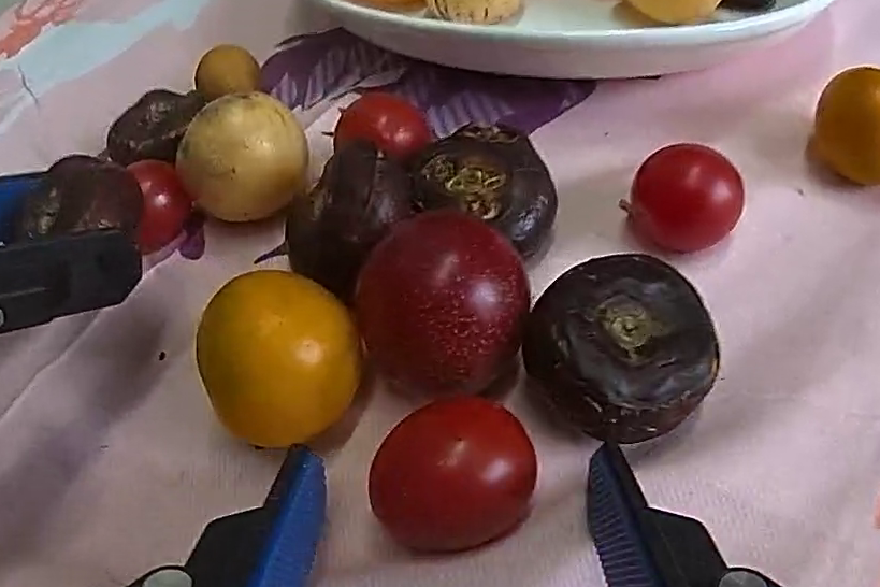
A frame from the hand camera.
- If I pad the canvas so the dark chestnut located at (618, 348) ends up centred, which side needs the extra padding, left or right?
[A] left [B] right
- [B]
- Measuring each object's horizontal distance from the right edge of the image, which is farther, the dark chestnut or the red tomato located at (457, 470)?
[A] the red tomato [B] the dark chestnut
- [A]
